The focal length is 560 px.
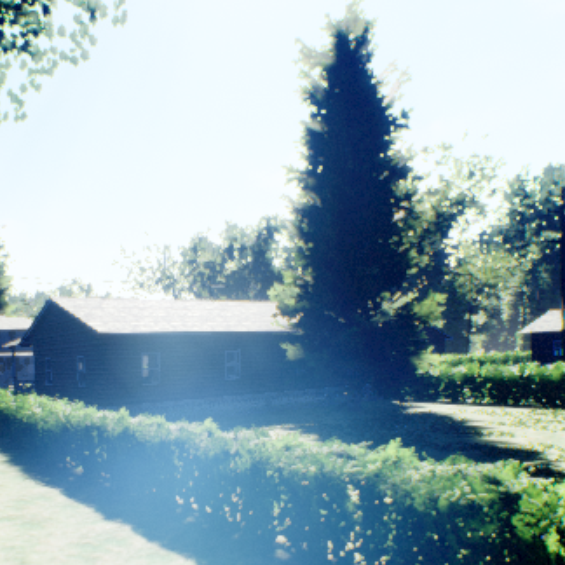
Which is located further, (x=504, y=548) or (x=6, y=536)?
(x=6, y=536)

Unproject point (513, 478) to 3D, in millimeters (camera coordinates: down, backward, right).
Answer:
(2212, -6458, 2511)

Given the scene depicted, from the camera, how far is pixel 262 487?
8442 mm

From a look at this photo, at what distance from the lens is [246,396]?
98.3 feet

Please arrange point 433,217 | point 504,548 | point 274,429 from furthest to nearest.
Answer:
point 433,217
point 274,429
point 504,548

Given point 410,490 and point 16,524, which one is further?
point 16,524

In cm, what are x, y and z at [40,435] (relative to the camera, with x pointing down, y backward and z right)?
(462, -1560, -736)

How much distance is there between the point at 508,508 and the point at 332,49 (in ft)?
94.6

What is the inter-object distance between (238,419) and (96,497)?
1614 cm

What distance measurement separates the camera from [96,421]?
13914 millimetres

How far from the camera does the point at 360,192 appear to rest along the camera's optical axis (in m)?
30.3

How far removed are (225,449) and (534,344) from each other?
59.4 meters

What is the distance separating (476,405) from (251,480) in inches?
1038

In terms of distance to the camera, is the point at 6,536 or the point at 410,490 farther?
the point at 6,536

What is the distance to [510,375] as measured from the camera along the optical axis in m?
32.6

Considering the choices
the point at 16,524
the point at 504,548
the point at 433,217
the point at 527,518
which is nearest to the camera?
the point at 527,518

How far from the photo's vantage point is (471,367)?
34.2m

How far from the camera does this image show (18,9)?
1254 centimetres

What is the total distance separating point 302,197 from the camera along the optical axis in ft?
106

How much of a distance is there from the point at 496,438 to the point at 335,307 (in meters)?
11.7

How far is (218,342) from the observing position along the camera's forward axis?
96.2 ft

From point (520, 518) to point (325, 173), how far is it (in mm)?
24873

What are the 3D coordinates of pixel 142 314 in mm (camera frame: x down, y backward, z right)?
(1693, -28324, -7291)
